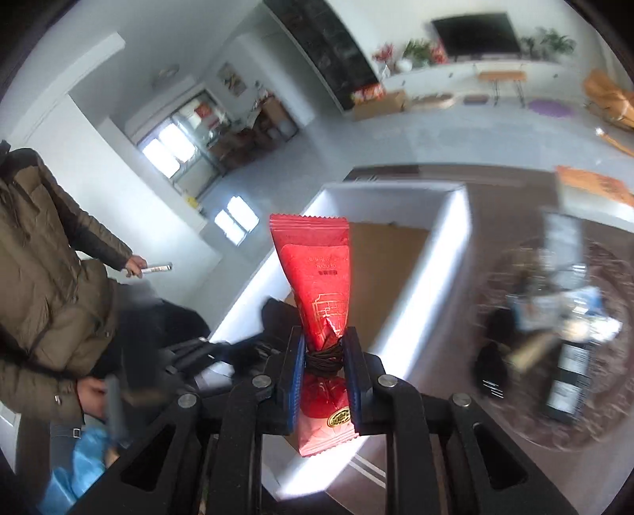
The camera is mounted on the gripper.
**I want to know how far the red packet @ (317, 285) is from the surface at (236, 377). [inches]**
Just about 5.9 inches.

**Quick one: depth of the red packet @ (317, 285) (inches)?**
Roughly 4.7 inches.

**Tell me the distance from the viewpoint to the surface at (455, 278). [inches]**
12.7 inches.

**depth of the surface at (433, 380)
[inches]**
About 10.2 inches.

